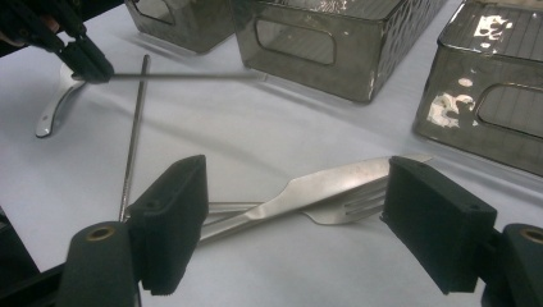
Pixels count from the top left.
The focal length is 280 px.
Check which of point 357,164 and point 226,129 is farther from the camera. Point 226,129.
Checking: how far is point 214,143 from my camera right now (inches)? 9.5 inches.
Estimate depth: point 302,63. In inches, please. 10.1 inches.
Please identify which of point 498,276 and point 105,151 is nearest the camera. Point 498,276.
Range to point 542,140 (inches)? 6.5 inches.
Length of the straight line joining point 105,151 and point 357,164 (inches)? 8.7 inches.
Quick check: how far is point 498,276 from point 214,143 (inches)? 8.2 inches.
